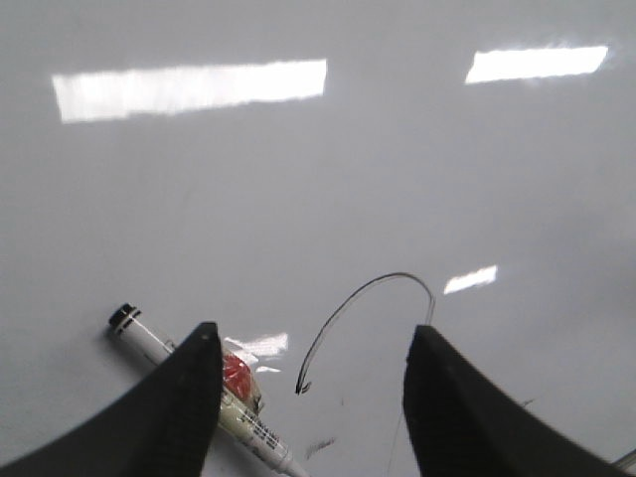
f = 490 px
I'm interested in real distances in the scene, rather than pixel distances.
spatial distance the spot at pixel <456, 105> to the spot at pixel <258, 34>	0.171 metres
closer: the spot at pixel <456, 105> or the spot at pixel <340, 241>	the spot at pixel <340, 241>
nearer of the spot at pixel <258, 34> and the spot at pixel <597, 133>	the spot at pixel <258, 34>
measured depth of the spot at pixel <352, 397>	0.300 metres
the spot at pixel <314, 331> vs the spot at pixel <24, 378> closest	the spot at pixel <24, 378>
Distance (the spot at pixel <314, 331>, the spot at pixel <340, 241>)	0.059 metres
